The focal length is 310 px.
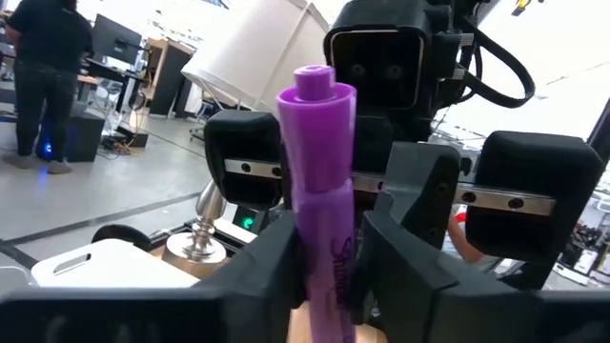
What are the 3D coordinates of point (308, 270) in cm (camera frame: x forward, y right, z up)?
(9.2, 0.0, -2.9)

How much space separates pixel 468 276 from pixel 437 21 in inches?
5.42

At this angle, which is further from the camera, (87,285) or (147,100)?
(147,100)

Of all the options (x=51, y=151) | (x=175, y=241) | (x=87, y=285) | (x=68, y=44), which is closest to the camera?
(x=87, y=285)

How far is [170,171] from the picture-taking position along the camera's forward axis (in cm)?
398.3

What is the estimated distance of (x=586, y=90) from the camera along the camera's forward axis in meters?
3.048

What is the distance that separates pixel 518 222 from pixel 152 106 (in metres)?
5.350

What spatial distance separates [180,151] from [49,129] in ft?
7.616

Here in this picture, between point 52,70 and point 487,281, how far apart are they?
338.4 centimetres

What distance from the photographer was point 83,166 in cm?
312.2

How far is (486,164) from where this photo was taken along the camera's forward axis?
147mm

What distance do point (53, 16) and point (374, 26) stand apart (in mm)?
3281

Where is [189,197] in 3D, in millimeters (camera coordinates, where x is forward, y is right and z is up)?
(3385, -1295, -257)

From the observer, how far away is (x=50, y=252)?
70.28 inches

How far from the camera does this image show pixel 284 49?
524 millimetres

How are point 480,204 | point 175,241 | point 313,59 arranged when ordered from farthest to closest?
point 175,241 > point 313,59 > point 480,204

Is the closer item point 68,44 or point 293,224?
point 293,224

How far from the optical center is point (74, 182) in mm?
2712

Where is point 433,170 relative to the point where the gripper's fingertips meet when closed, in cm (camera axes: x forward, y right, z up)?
(2.3, 4.4, 2.1)

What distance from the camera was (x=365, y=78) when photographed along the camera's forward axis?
0.163m

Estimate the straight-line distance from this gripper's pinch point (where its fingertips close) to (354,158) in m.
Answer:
0.072

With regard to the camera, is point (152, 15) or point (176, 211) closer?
point (176, 211)

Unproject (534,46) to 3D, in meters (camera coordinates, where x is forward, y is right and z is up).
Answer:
(3.416, 2.540, 1.434)

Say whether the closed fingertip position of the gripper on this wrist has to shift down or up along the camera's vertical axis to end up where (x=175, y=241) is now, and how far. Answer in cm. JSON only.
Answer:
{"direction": "down", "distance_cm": 12.5}

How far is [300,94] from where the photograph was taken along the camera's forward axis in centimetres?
7.2

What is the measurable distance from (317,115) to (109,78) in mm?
4746

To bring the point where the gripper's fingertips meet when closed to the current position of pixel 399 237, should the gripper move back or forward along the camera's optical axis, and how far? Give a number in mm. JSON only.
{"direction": "back", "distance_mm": 26}
